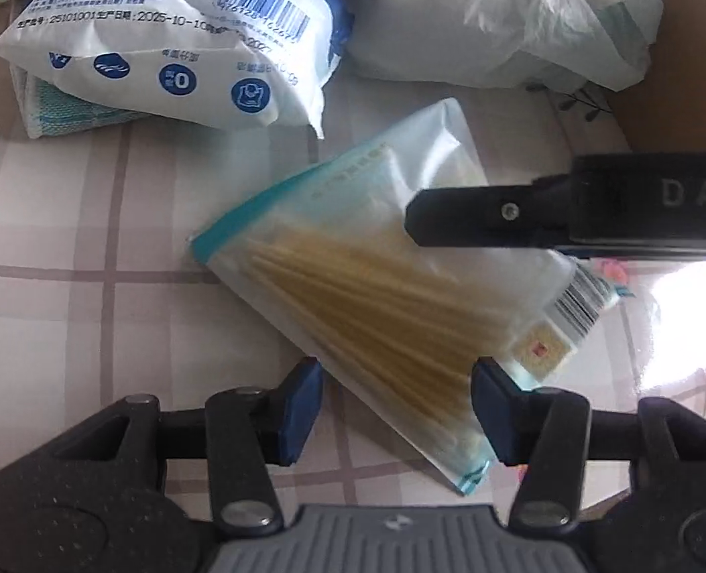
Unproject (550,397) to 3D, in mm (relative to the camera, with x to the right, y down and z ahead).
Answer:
(42, 24, 100)

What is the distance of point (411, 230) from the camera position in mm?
154

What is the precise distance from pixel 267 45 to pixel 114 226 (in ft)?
0.280

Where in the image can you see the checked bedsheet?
[57, 264]

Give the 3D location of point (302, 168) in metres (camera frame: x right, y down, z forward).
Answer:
(-0.021, -0.049, 0.203)

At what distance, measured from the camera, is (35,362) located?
14.4 centimetres

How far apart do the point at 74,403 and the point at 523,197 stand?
155 millimetres

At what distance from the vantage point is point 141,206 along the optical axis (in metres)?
0.177

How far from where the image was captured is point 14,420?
0.440 ft

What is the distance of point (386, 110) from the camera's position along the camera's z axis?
0.229m

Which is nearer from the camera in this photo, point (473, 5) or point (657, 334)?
point (473, 5)

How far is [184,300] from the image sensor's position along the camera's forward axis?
170 millimetres

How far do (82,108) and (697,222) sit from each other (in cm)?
20.8

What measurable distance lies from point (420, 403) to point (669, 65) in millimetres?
253

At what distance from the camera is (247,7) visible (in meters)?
0.148

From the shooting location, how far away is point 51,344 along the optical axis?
14.8 cm

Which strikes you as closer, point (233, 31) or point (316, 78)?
point (233, 31)

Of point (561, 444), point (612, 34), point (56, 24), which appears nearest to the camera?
point (561, 444)
